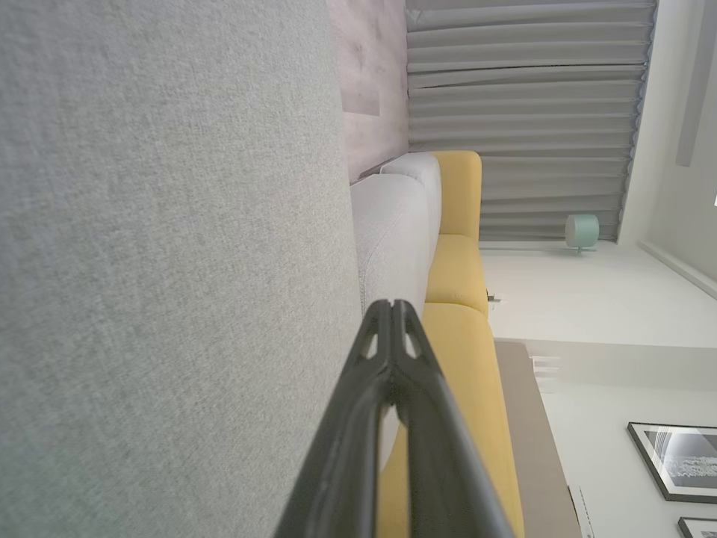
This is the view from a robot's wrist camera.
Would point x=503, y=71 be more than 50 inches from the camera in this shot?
yes
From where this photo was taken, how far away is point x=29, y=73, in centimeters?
Maybe 11.1 centimeters.
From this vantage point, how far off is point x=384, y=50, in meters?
2.304 meters or so.
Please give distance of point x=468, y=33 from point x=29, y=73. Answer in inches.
approx 145.9 inches
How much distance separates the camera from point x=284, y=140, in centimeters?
That's 25.6 centimeters.
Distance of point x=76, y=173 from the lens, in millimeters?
Somewhere near 123 millimeters.
